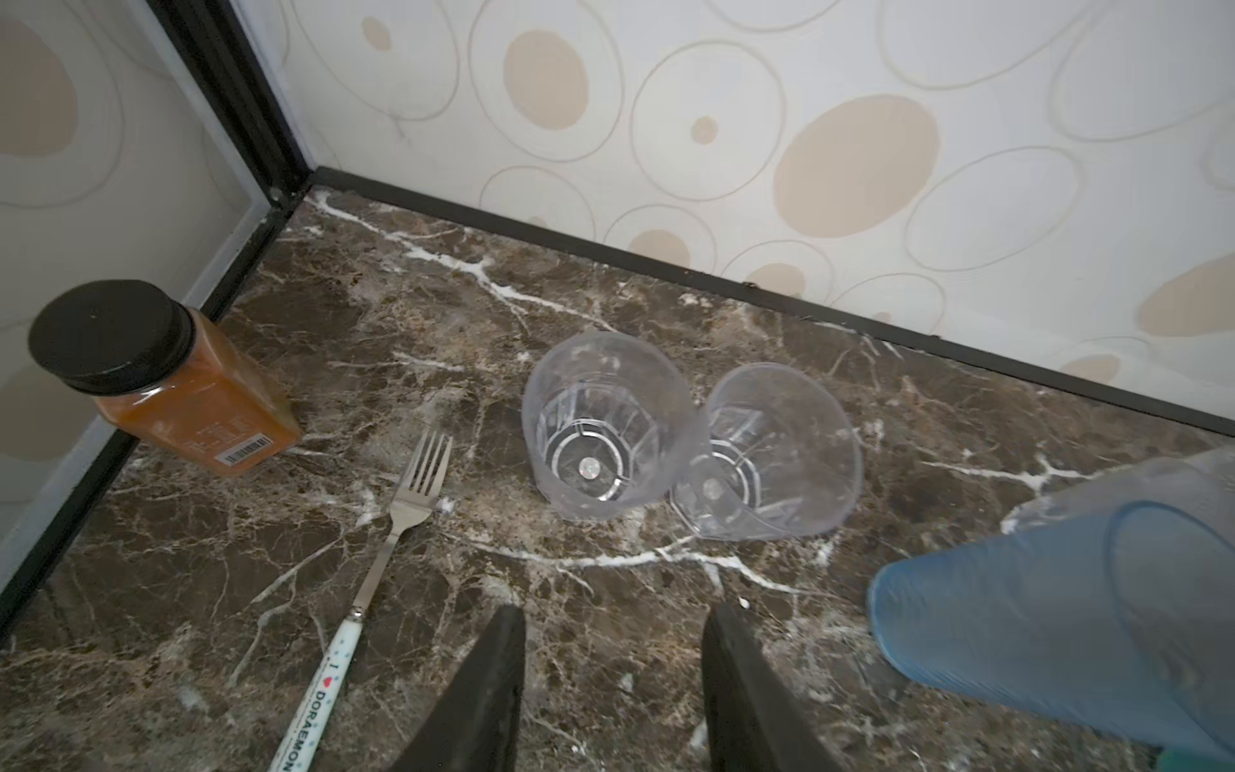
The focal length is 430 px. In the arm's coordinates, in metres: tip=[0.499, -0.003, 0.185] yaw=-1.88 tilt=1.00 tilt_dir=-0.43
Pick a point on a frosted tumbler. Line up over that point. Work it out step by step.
Frosted tumbler: at (774, 408)
Where the gripper would land: (550, 645)
Error right in the picture ≈ 0.120 m
Error up in the picture ≈ 0.114 m
Picture right, in the arm's axes = (cos(yaw), sin(yaw)) = (cos(-1.88), sin(-1.88)) = (-0.304, -0.953)
Picture up, in the arm's axes = (-sin(yaw), cos(yaw)) = (0.953, -0.304)
Move = error right × picture right + error up × picture up = 0.120 × (-0.304, -0.953) + 0.114 × (0.953, -0.304) = (0.072, -0.149) m
Goal = tip + move = (0.499, -0.003) + (0.072, -0.149) = (0.571, -0.152) m
Length of the move = √(0.072² + (-0.149)²) = 0.165 m
Already lined up (within 0.02 m)? 0.165 ≥ 0.02, so no
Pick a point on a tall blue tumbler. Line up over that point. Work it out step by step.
Tall blue tumbler: at (1074, 620)
Where the gripper would land: (550, 645)
Error right in the picture ≈ 0.190 m
Error up in the picture ≈ 0.006 m
Picture right, in the arm's axes = (cos(yaw), sin(yaw)) = (cos(-1.88), sin(-1.88)) = (-0.304, -0.953)
Picture up, in the arm's axes = (-sin(yaw), cos(yaw)) = (0.953, -0.304)
Move = error right × picture right + error up × picture up = 0.190 × (-0.304, -0.953) + 0.006 × (0.953, -0.304) = (-0.052, -0.183) m
Goal = tip + move = (0.499, -0.003) + (-0.052, -0.183) = (0.447, -0.186) m
Length of the move = √((-0.052)² + (-0.183)²) = 0.190 m
Already lined up (within 0.02 m)? 0.190 ≥ 0.02, so no
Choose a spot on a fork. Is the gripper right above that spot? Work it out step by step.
Fork: at (422, 478)
Where the gripper would land: (550, 645)
Error right in the picture ≈ -0.083 m
Error up in the picture ≈ 0.083 m
Picture right, in the arm's axes = (cos(yaw), sin(yaw)) = (cos(-1.88), sin(-1.88)) = (-0.304, -0.953)
Picture up, in the arm's axes = (-sin(yaw), cos(yaw)) = (0.953, -0.304)
Move = error right × picture right + error up × picture up = -0.083 × (-0.304, -0.953) + 0.083 × (0.953, -0.304) = (0.104, 0.054) m
Goal = tip + move = (0.499, -0.003) + (0.104, 0.054) = (0.603, 0.051) m
Length of the move = √(0.104² + 0.054²) = 0.117 m
Lined up (within 0.02 m)? 0.117 ≥ 0.02, so no
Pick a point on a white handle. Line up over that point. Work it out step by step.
White handle: at (298, 746)
Where the gripper would land: (550, 645)
Error right in the picture ≈ -0.110 m
Error up in the picture ≈ -0.036 m
Picture right, in the arm's axes = (cos(yaw), sin(yaw)) = (cos(-1.88), sin(-1.88)) = (-0.304, -0.953)
Picture up, in the arm's axes = (-sin(yaw), cos(yaw)) = (0.953, -0.304)
Move = error right × picture right + error up × picture up = -0.110 × (-0.304, -0.953) + (-0.036) × (0.953, -0.304) = (-0.001, 0.116) m
Goal = tip + move = (0.499, -0.003) + (-0.001, 0.116) = (0.498, 0.113) m
Length of the move = √((-0.001)² + 0.116²) = 0.116 m
Already lined up (within 0.02 m)? 0.116 ≥ 0.02, so no
